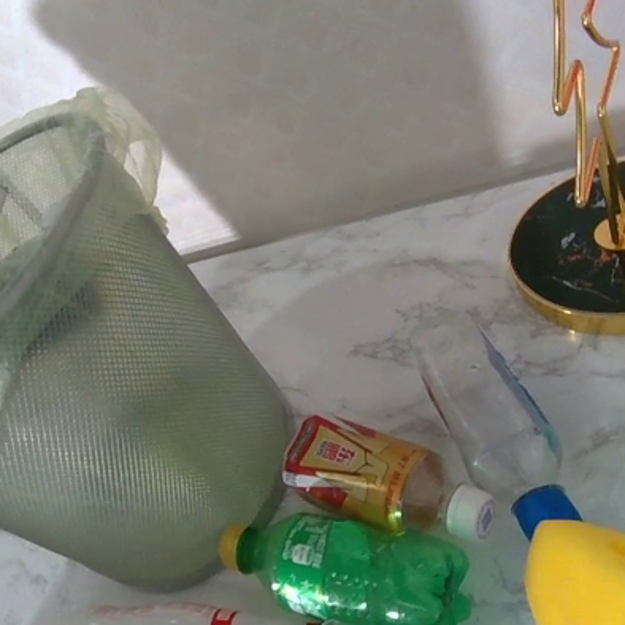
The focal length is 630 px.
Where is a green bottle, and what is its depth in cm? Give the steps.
Pixel: (327, 567)
Opposite edges: (227, 531), (468, 607)
Span in the image = sqrt((468 - 227)**2 + (607 - 531)**2) = 253 px
Real span ~ 15.8 cm
Depth = focal length * real span / span in the image = 630 * 15.8 / 253 = 39.3 cm
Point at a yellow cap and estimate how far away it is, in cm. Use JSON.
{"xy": [227, 541], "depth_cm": 42.6}
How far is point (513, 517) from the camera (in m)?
0.380
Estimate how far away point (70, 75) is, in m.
0.615
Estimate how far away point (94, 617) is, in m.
0.430
